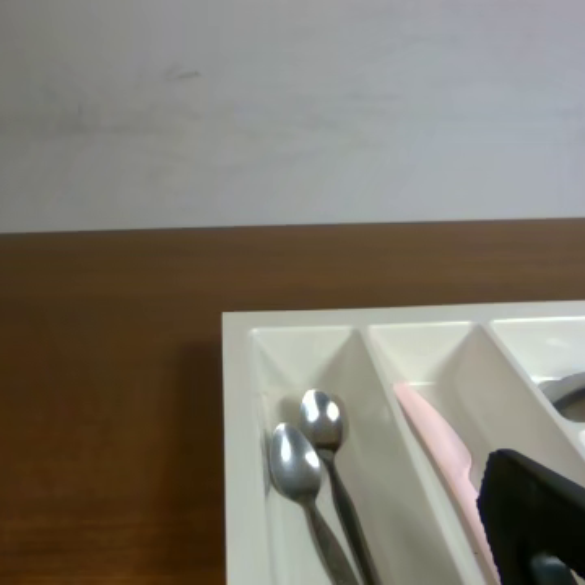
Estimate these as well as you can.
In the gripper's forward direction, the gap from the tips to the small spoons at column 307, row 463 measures 0.15 m.
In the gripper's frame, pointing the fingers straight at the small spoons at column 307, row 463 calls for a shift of 0.04 m to the right and 0.14 m down.
